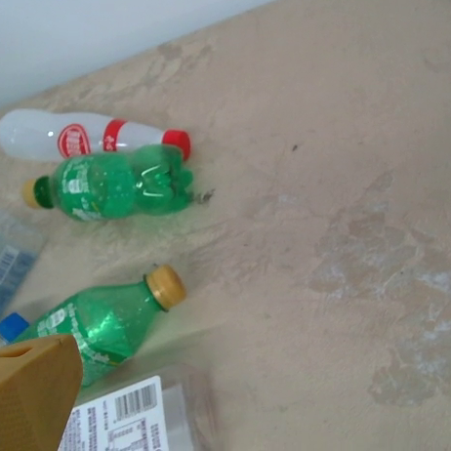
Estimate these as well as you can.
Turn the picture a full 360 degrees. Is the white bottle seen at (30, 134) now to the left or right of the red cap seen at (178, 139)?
Left.
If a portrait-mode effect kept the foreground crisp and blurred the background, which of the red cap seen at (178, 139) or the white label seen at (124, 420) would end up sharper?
The white label.
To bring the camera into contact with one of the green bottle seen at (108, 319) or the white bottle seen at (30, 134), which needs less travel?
The green bottle.
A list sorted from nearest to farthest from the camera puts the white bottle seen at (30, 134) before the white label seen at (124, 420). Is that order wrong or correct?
Wrong.
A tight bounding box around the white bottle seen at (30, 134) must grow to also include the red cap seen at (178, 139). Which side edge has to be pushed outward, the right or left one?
Right.
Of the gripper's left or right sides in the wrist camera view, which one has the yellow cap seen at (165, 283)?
Left.
